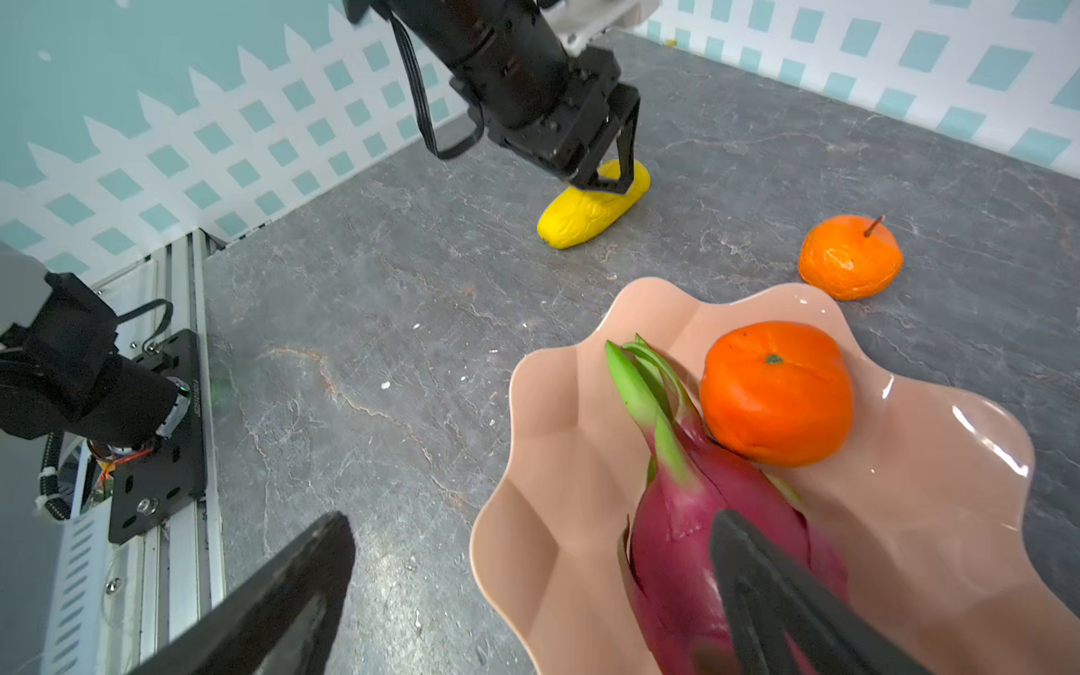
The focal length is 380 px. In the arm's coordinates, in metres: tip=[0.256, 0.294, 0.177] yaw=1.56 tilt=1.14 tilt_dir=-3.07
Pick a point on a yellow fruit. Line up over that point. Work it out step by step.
Yellow fruit: at (590, 211)
Spot straight below the gripper: (575, 588)
Gap right in the picture ≈ 0.038 m
Gap up in the picture ≈ 0.267 m
Picture right, in the arm's axes = (cos(yaw), sin(yaw)) = (cos(1.56), sin(1.56)) = (0.011, 1.000)
Picture up, in the arm's axes = (-sin(yaw), cos(yaw)) = (-1.000, 0.011)
Move = gap right * picture right + gap up * picture up = 0.038 * (0.011, 1.000) + 0.267 * (-1.000, 0.011) = (-0.267, 0.041) m
Target = tip + move = (0.256, 0.294) + (-0.267, 0.041) = (-0.011, 0.335) m
Distance to move = sqrt((-0.267)^2 + 0.041^2) = 0.270 m
Already lined up (within 0.02 m)? 0.270 >= 0.02, so no
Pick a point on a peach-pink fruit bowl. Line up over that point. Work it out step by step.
Peach-pink fruit bowl: at (561, 443)
Spot straight below the gripper: (575, 588)
Gap right in the picture ≈ -0.003 m
Gap up in the picture ≈ 0.073 m
Picture right, in the arm's axes = (cos(yaw), sin(yaw)) = (cos(1.56), sin(1.56)) = (0.011, 1.000)
Picture up, in the arm's axes = (-sin(yaw), cos(yaw)) = (-1.000, 0.011)
Move = gap right * picture right + gap up * picture up = -0.003 * (0.011, 1.000) + 0.073 * (-1.000, 0.011) = (-0.073, -0.002) m
Target = tip + move = (0.256, 0.294) + (-0.073, -0.002) = (0.183, 0.292) m
Distance to move = sqrt((-0.073)^2 + (-0.002)^2) = 0.073 m
Already lined up (within 0.02 m)? 0.073 >= 0.02, so no
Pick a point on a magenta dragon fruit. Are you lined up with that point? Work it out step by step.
Magenta dragon fruit: at (683, 526)
Spot straight below the gripper: (575, 588)
Gap right in the picture ≈ 0.051 m
Gap up in the picture ≈ 0.015 m
Picture right, in the arm's axes = (cos(yaw), sin(yaw)) = (cos(1.56), sin(1.56)) = (0.011, 1.000)
Picture up, in the arm's axes = (-sin(yaw), cos(yaw)) = (-1.000, 0.011)
Move = gap right * picture right + gap up * picture up = 0.051 * (0.011, 1.000) + 0.015 * (-1.000, 0.011) = (-0.014, 0.051) m
Target = tip + move = (0.256, 0.294) + (-0.014, 0.051) = (0.242, 0.345) m
Distance to move = sqrt((-0.014)^2 + 0.051^2) = 0.053 m
Lined up (within 0.02 m)? 0.053 >= 0.02, so no
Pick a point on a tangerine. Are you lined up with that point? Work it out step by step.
Tangerine: at (775, 392)
Spot straight below the gripper: (575, 588)
Gap right in the picture ≈ 0.106 m
Gap up in the picture ≈ 0.066 m
Picture right, in the arm's axes = (cos(yaw), sin(yaw)) = (cos(1.56), sin(1.56)) = (0.011, 1.000)
Picture up, in the arm's axes = (-sin(yaw), cos(yaw)) = (-1.000, 0.011)
Move = gap right * picture right + gap up * picture up = 0.106 * (0.011, 1.000) + 0.066 * (-1.000, 0.011) = (-0.065, 0.107) m
Target = tip + move = (0.256, 0.294) + (-0.065, 0.107) = (0.191, 0.401) m
Distance to move = sqrt((-0.065)^2 + 0.107^2) = 0.125 m
Lined up (within 0.02 m)? 0.125 >= 0.02, so no
